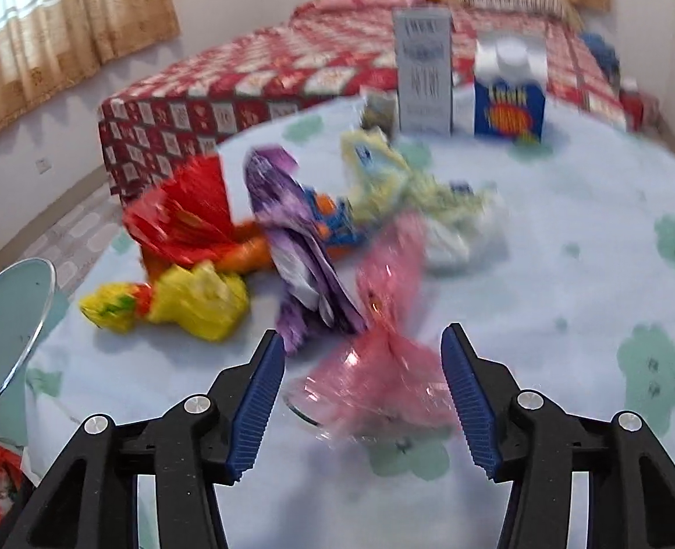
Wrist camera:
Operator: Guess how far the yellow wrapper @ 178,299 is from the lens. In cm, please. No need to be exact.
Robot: Relative to the camera, the yellow wrapper @ 178,299 sits at a depth of 17 cm.
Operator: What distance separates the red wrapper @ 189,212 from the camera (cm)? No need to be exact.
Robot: Looking through the camera, the red wrapper @ 189,212 is about 19 cm away.
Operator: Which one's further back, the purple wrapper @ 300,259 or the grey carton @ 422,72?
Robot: Comparing the grey carton @ 422,72 and the purple wrapper @ 300,259, the more distant object is the grey carton.
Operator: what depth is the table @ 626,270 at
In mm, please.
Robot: Along the camera's viewing axis, the table @ 626,270 is 175 mm out.
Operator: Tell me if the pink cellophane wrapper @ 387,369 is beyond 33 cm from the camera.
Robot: no
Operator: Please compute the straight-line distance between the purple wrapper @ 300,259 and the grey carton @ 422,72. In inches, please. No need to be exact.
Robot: From the purple wrapper @ 300,259 to the grey carton @ 422,72 it is 10 in.
